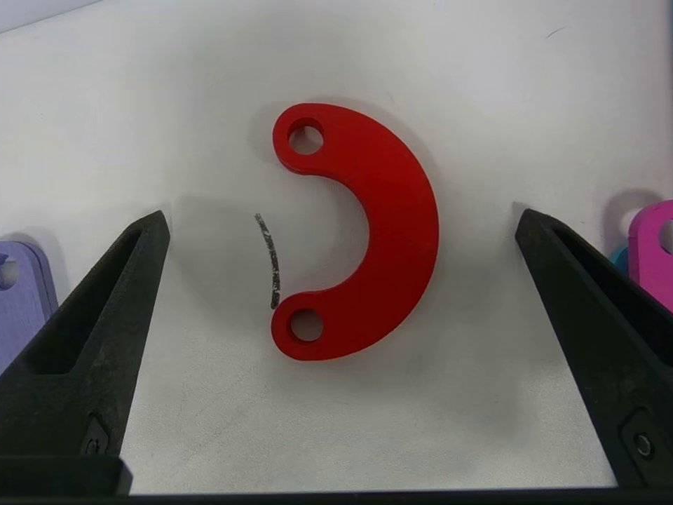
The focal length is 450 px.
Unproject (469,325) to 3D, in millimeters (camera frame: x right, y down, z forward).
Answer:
(37, 20, 130)

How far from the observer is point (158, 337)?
0.128 meters

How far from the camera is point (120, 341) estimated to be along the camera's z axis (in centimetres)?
8.6

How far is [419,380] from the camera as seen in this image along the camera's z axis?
0.424 feet

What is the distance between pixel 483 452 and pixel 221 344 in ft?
0.262

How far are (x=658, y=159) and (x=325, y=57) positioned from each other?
98 millimetres

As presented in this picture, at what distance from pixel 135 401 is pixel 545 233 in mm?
119

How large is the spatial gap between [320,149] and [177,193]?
43 millimetres

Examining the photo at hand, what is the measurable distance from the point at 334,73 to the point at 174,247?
0.068 m

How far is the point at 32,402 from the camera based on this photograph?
6.6 centimetres

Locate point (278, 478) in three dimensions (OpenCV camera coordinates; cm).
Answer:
(-1.7, 6.5, 12.8)

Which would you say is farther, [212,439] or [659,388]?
[212,439]

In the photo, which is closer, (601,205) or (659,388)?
(659,388)

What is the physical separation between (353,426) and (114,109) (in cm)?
11.5

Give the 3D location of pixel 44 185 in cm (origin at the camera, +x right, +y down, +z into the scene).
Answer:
(-8.6, -2.0, 12.8)

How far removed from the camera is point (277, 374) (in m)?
0.129

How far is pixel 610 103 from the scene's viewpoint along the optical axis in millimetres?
131

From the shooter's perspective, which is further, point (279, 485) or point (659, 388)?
point (279, 485)

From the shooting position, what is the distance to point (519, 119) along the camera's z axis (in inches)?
5.13

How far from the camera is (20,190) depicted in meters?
0.127

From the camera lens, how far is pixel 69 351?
0.254 feet
